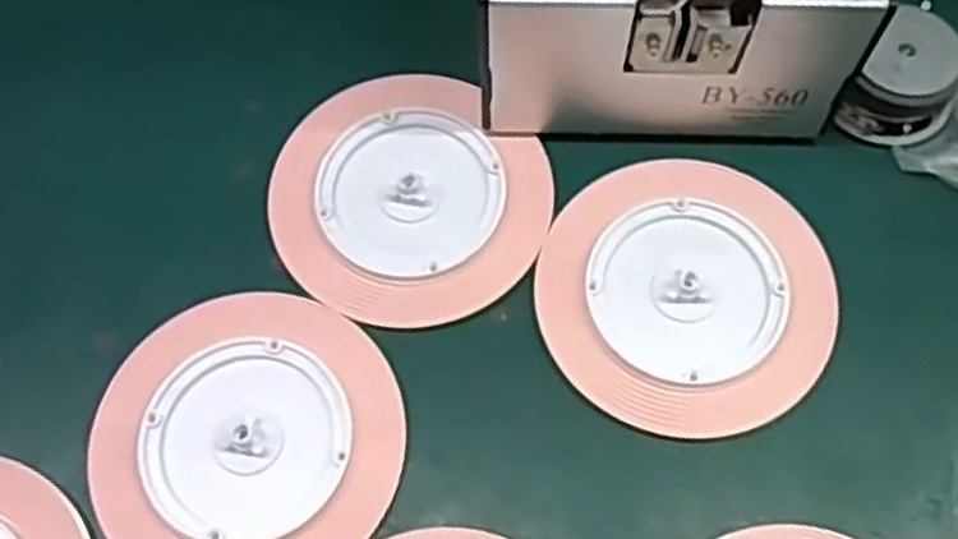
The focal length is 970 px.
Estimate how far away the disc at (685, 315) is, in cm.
33.6
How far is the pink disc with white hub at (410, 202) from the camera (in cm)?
35.4
